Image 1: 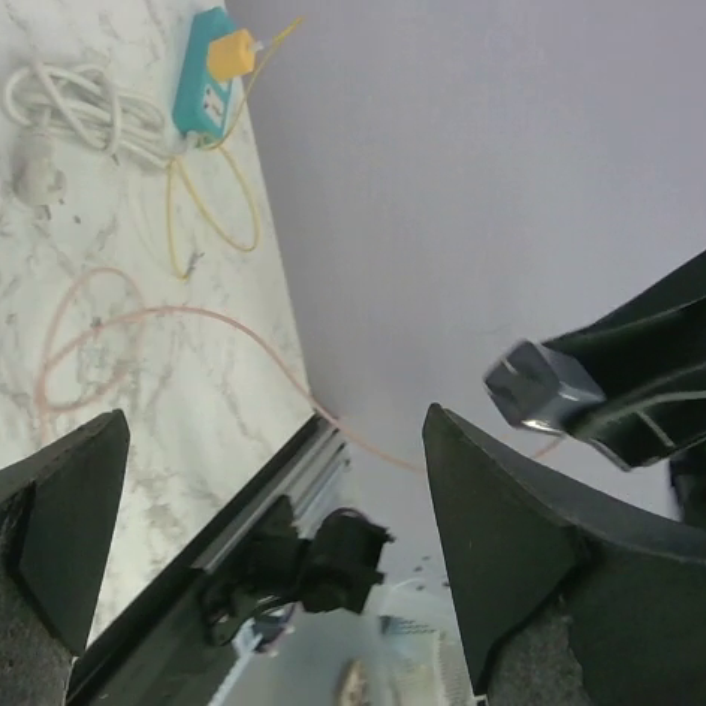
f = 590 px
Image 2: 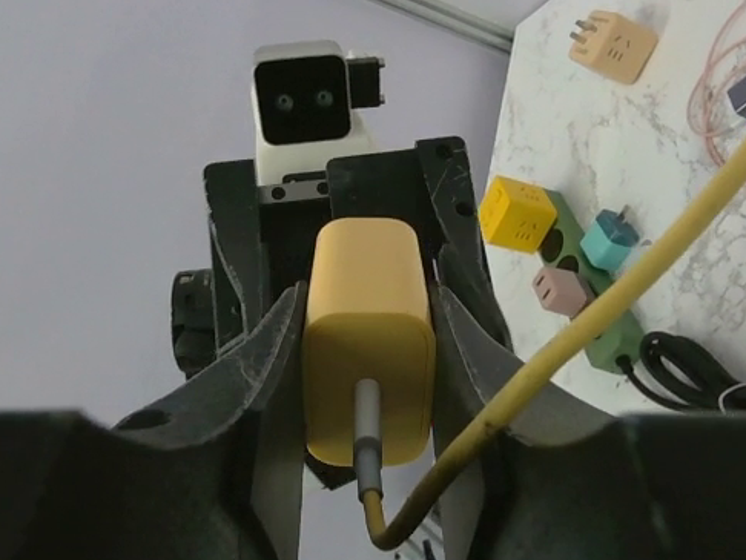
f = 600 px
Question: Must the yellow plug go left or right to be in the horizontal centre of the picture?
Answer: left

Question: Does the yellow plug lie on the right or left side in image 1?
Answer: left

